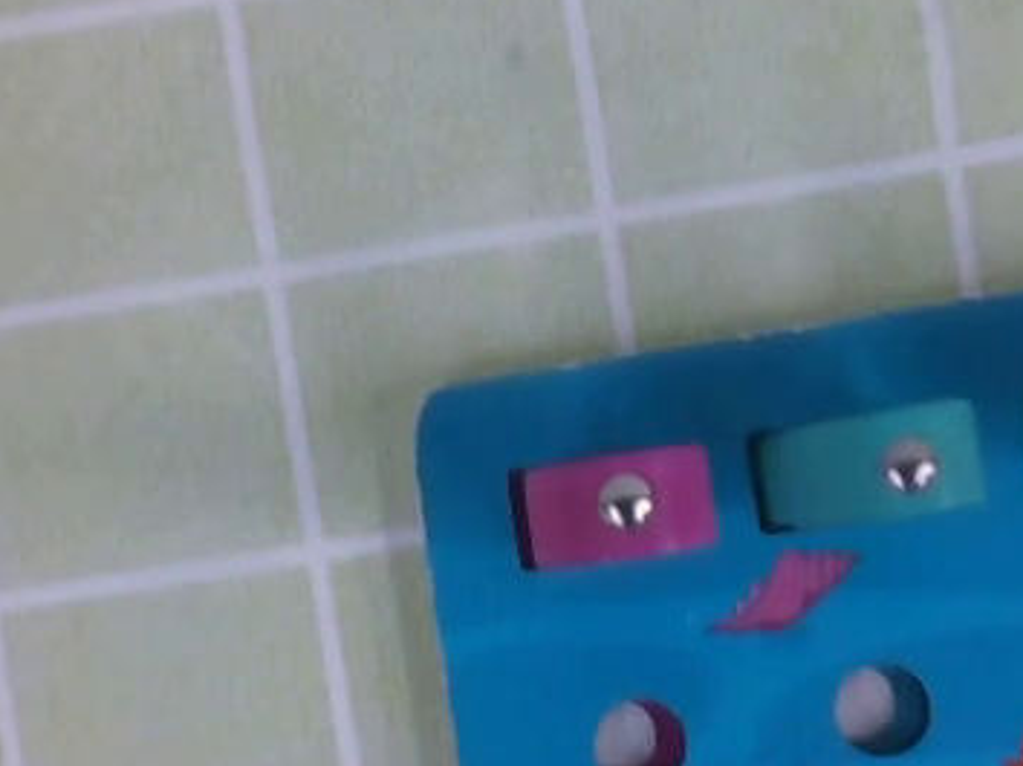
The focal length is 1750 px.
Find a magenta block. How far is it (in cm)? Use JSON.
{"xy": [570, 536], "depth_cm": 22.0}
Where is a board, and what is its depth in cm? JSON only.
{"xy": [963, 588], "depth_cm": 23.6}
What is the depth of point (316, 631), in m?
0.242
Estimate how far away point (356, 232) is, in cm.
24.3
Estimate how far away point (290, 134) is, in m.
0.244
